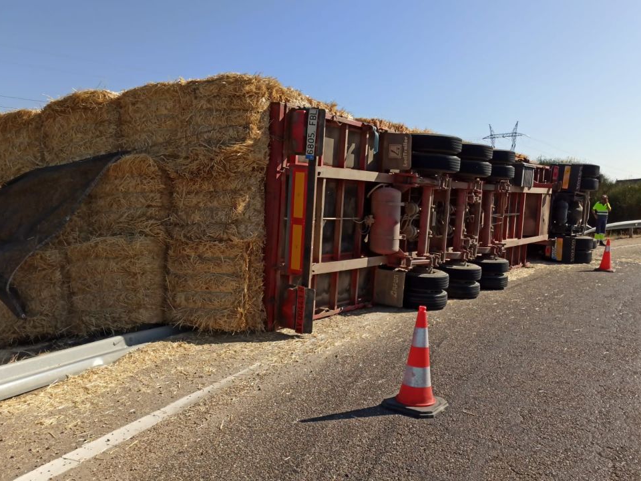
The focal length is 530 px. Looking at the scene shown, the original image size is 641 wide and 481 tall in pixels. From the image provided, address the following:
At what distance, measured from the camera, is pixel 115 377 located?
16.7ft

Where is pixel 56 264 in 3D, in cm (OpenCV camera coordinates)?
(-310, 28, 655)

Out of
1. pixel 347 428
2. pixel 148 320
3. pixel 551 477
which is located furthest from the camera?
pixel 148 320

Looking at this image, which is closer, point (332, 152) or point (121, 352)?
point (121, 352)

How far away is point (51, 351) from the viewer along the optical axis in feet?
20.0

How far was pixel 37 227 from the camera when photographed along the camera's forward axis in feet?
21.4

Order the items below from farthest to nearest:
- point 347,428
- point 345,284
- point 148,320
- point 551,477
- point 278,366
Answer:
1. point 345,284
2. point 148,320
3. point 278,366
4. point 347,428
5. point 551,477

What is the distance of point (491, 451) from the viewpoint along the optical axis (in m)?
3.61

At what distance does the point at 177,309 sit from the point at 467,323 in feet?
12.6

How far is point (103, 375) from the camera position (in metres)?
5.10

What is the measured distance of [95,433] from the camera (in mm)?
3916

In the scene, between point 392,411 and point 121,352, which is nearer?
point 392,411

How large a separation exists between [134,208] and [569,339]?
5.58 meters

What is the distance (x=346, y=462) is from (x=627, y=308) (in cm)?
679

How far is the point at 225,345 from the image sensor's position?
6120 millimetres

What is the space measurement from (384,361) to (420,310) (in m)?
1.15

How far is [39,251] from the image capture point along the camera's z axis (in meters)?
6.54

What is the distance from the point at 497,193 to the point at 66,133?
834cm

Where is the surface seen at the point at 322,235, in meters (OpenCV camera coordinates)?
(0.04, -0.07, 7.42)

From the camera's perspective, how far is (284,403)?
14.7 ft

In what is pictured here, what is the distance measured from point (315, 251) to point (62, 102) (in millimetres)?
3752

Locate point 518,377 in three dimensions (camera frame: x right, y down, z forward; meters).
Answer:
(1.93, 1.34, 5.09)

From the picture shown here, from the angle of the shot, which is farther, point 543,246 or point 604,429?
point 543,246
